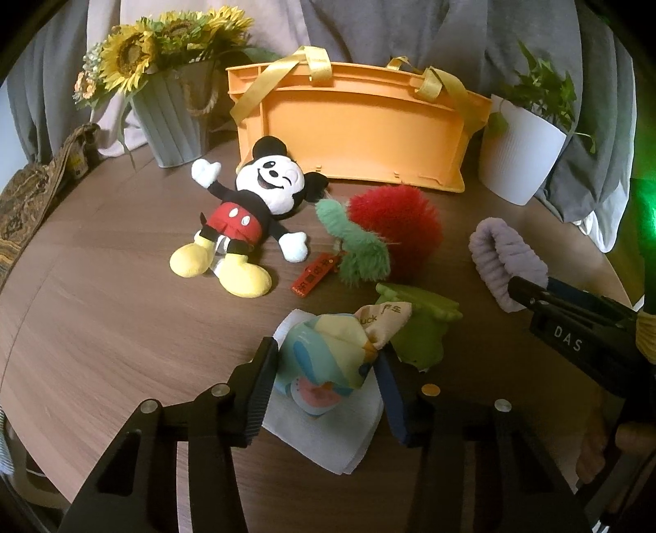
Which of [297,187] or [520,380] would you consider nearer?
[520,380]

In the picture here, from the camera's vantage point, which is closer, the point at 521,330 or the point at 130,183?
the point at 521,330

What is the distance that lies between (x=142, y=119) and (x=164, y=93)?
56 mm

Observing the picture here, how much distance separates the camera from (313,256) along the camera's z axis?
201 mm

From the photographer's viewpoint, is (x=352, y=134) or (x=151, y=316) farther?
(x=352, y=134)

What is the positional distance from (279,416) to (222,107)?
51.3 centimetres

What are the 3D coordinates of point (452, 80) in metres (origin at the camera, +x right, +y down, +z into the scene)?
(0.121, -0.188, 0.160)

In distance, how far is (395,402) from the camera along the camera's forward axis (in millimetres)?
78

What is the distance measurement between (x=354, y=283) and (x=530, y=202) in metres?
0.402

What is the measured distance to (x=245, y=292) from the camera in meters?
0.161

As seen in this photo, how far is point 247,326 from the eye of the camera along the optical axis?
0.159 metres

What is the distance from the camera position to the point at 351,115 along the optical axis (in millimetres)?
217

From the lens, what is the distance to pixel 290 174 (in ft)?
0.664

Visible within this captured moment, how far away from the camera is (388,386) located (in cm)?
8.7

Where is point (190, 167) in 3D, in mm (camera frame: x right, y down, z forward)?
(-202, -168, 316)

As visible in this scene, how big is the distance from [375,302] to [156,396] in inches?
6.42

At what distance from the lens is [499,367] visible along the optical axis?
143 mm

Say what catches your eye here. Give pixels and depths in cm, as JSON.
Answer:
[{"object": "white plant pot", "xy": [520, 164], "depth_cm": 25.2}, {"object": "green plush", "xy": [422, 327], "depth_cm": 12.7}, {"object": "pastel plush toy", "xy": [323, 348], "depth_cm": 10.3}, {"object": "white cloth", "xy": [328, 443], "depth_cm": 11.1}, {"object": "red tag", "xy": [316, 275], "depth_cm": 18.3}, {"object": "orange basket", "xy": [352, 127], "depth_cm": 23.0}]
